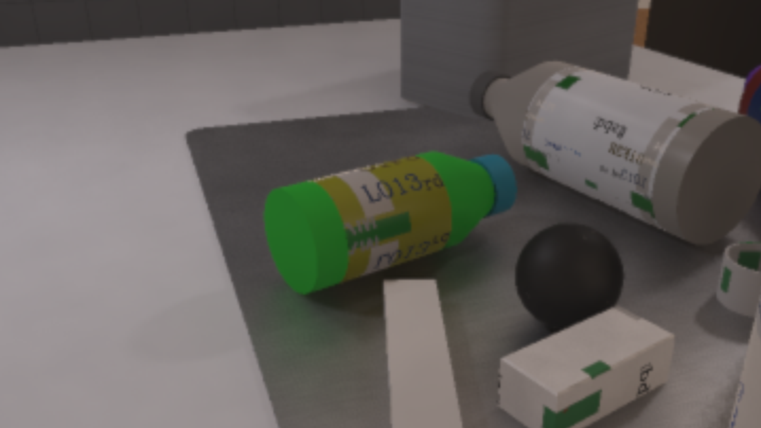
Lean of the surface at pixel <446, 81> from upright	0 degrees
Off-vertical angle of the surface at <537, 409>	0 degrees
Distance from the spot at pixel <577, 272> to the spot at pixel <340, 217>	99 millimetres
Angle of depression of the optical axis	23 degrees
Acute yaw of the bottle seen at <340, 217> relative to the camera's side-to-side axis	34 degrees
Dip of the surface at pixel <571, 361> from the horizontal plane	0 degrees
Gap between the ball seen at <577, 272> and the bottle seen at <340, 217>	45 millimetres
